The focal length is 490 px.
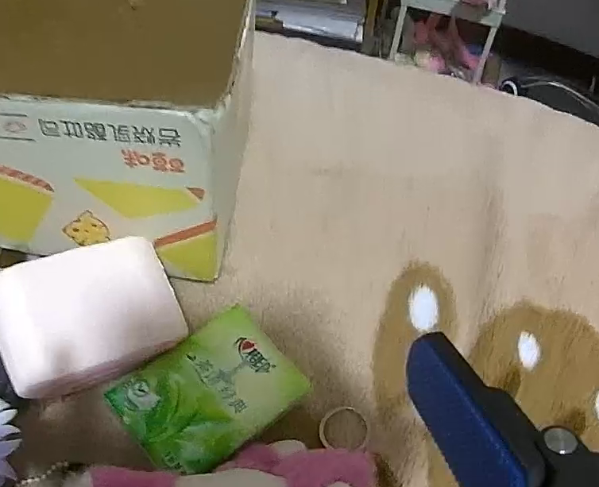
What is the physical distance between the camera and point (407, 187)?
1.046 feet

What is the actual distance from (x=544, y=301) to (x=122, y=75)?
1.018 feet

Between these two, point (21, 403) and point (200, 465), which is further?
point (21, 403)

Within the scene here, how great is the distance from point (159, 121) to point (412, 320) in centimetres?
17.1

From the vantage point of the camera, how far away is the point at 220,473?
16.9 centimetres

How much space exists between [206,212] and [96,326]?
6.7 centimetres

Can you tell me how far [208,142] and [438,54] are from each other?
38.13 inches

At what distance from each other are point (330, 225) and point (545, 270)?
145 mm

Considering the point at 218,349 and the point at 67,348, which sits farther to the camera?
the point at 218,349

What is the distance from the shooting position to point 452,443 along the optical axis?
0.090m

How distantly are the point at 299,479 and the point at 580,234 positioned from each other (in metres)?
0.264

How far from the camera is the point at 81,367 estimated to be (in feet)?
0.558

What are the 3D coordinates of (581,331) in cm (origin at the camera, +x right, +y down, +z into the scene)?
(17.9, 5.8, 26.8)

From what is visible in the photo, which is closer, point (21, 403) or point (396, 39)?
point (21, 403)

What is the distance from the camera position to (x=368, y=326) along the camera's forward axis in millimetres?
258

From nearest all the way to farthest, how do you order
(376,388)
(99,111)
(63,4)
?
1. (99,111)
2. (376,388)
3. (63,4)

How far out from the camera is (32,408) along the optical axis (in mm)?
200

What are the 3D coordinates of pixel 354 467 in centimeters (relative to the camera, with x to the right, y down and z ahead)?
(2.5, 8.8, 17.9)

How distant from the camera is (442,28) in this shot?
3.495 ft

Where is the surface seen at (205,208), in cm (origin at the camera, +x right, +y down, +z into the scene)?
(-4.0, -1.5, 20.6)

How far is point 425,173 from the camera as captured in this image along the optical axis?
329mm

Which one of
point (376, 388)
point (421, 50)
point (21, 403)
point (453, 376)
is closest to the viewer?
point (453, 376)

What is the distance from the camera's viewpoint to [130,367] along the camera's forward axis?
199 mm
